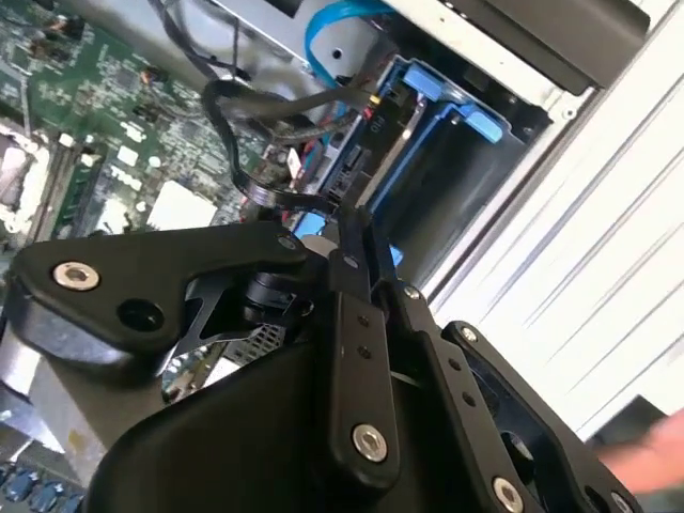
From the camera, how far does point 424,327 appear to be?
111 mm

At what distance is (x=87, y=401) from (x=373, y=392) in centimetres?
4.6

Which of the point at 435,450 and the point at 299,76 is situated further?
the point at 299,76

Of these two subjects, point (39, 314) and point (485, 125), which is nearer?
point (39, 314)

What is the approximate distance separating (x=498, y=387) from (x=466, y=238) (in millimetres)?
97

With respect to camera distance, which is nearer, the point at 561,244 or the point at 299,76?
the point at 299,76

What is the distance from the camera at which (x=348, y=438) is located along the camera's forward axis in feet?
0.21

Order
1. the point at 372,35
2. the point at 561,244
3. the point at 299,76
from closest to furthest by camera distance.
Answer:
the point at 372,35
the point at 299,76
the point at 561,244

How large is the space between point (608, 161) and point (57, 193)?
43.9 centimetres

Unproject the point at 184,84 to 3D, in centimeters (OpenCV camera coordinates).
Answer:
(-11.8, -12.9, 31.8)

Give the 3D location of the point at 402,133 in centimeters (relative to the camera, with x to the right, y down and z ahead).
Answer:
(2.8, -5.5, 19.1)

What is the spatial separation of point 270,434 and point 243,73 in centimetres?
30.2

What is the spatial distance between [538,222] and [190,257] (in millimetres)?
328

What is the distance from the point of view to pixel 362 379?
0.08 m

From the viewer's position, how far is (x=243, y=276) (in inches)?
4.02

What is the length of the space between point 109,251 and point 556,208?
0.35 meters

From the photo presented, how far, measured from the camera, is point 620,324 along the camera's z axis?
374mm

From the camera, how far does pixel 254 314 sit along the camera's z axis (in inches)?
4.25

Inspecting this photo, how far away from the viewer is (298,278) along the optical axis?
109mm

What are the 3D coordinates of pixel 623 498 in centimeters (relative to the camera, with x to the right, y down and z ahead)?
(5.5, 4.7, 8.1)

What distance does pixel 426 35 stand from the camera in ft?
0.59

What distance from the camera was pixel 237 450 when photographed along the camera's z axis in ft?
0.20

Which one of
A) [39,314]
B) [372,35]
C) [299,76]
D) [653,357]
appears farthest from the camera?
[653,357]
